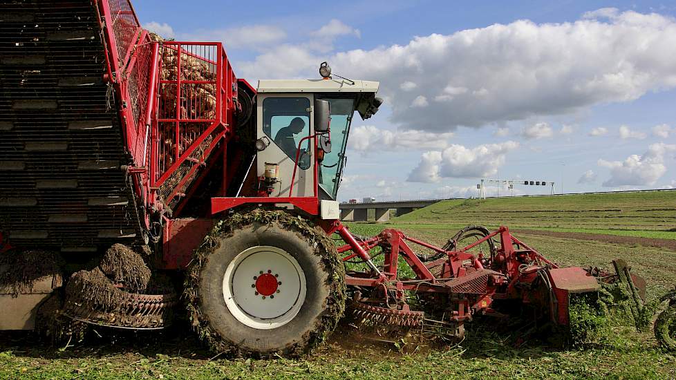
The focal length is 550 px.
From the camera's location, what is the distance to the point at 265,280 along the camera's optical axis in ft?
21.0

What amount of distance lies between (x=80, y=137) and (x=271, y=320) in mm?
2832

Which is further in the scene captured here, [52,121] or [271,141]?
[271,141]

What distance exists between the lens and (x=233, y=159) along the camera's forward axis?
7508mm

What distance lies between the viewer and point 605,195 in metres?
70.6

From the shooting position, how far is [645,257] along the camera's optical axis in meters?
20.0

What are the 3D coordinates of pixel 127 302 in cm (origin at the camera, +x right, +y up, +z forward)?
(-231, -124, 607)

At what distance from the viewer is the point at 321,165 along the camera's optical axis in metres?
7.05

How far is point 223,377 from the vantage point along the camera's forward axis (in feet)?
17.7

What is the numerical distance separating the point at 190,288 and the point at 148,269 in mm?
595

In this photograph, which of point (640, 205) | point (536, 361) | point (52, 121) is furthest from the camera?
point (640, 205)

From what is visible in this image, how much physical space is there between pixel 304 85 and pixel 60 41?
9.58 ft

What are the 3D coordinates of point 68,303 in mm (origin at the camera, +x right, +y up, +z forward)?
(-2956, -1245, 6066)

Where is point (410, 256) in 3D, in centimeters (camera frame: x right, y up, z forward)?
(96, -88, 732)

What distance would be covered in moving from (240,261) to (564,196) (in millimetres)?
79534

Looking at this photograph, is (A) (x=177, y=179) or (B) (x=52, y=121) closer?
(B) (x=52, y=121)

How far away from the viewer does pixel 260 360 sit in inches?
239

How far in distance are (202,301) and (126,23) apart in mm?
3142

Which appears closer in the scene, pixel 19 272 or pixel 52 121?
pixel 52 121

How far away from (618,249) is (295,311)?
70.3 ft

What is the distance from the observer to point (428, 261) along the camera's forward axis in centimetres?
856

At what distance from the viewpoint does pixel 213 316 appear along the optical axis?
20.1 ft

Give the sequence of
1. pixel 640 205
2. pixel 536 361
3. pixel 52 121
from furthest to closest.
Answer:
pixel 640 205
pixel 536 361
pixel 52 121
